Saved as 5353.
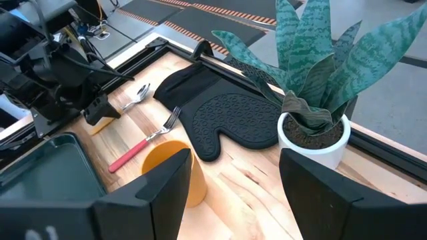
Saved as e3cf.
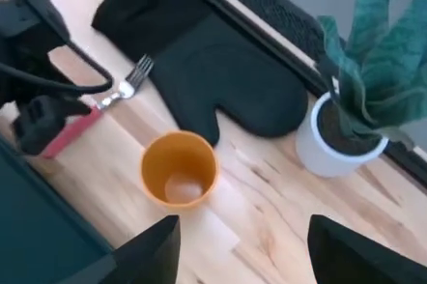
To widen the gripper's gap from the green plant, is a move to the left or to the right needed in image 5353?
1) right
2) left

2)

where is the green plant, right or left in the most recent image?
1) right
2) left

1)

